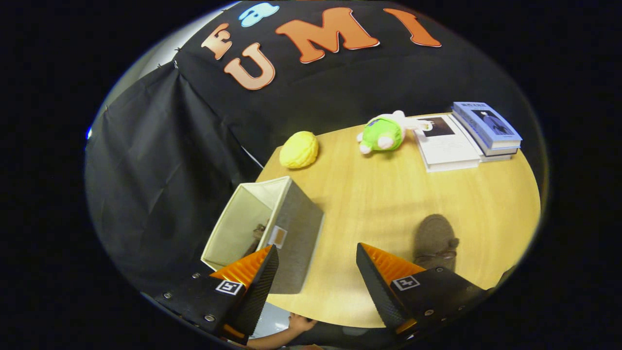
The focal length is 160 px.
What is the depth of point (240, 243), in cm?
35.7
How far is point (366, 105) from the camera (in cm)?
64.3
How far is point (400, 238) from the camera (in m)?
0.286
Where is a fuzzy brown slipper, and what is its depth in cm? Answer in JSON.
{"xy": [437, 242], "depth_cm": 19.5}
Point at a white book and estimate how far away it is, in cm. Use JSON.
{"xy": [445, 147], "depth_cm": 32.2}
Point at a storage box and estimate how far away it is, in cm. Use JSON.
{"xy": [270, 201], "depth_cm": 40.3}
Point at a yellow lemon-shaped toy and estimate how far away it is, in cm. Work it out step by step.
Position in the image: (299, 149)
Endpoints: (281, 149), (318, 149)
Apparent span = 318 - 281 = 37 px
True span: about 14.4 cm
Distance from the camera = focal length * true span / apparent span = 160 * 14.4 / 37 = 62.3 cm
